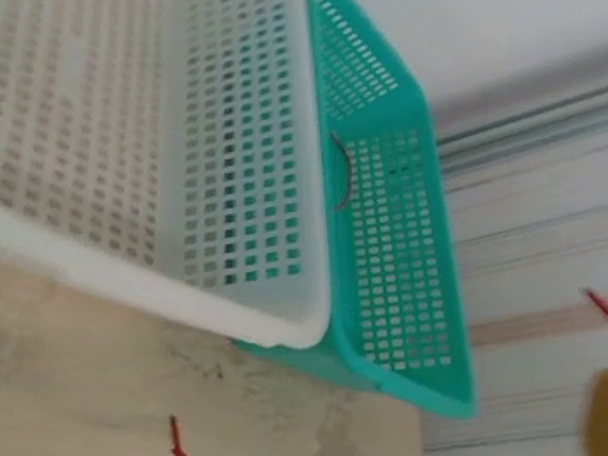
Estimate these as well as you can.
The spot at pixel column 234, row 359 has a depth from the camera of 0.508m.
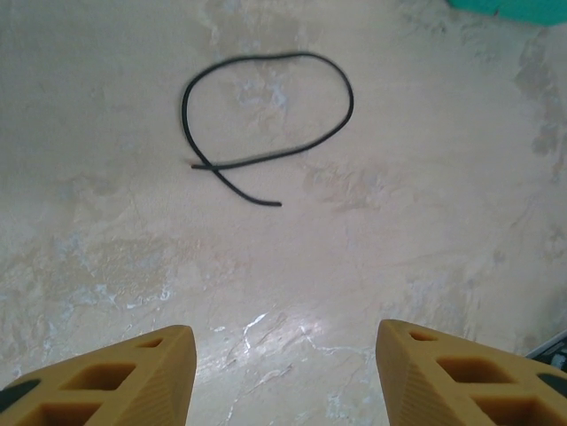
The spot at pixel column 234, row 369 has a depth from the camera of 0.241m.
